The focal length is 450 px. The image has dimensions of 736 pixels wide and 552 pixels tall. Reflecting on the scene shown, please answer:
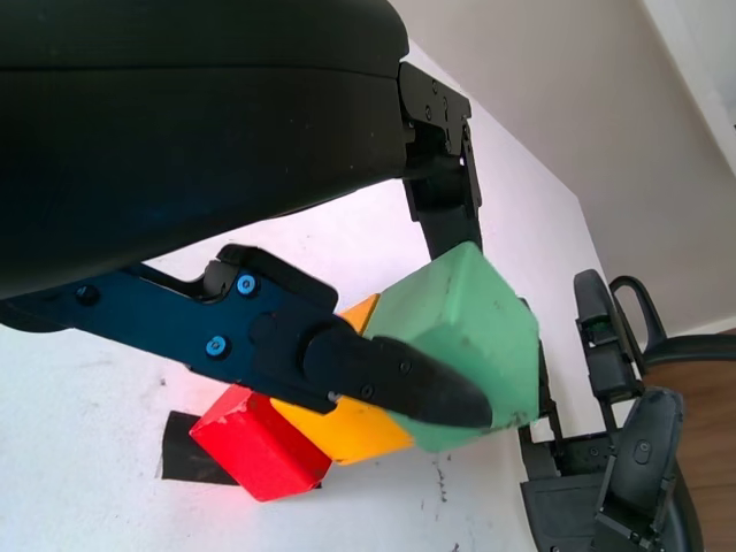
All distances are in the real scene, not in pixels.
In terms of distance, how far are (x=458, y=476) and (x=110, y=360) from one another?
0.233m

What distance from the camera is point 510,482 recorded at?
34.7 cm

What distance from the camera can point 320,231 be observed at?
0.319m

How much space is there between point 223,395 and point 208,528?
0.054m

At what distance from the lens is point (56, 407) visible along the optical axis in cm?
16.8

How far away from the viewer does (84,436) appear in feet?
0.559

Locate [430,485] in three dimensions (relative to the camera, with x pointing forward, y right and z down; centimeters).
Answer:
(28.6, 4.1, 13.6)

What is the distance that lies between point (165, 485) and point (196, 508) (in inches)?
0.66

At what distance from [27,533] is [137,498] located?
1.34 inches

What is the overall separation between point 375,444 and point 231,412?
5.6 cm

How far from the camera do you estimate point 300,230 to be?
0.305 meters

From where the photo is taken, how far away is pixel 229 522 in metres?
0.193

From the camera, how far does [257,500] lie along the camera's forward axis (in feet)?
0.671

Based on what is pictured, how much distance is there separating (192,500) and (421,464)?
0.150 meters

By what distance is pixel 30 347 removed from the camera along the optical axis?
0.170 m

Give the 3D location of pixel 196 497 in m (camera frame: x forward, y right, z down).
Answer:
(0.188, -0.072, 0.095)

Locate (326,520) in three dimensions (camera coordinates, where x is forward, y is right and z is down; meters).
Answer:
(0.225, -0.020, 0.125)

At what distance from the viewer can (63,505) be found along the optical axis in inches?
6.24
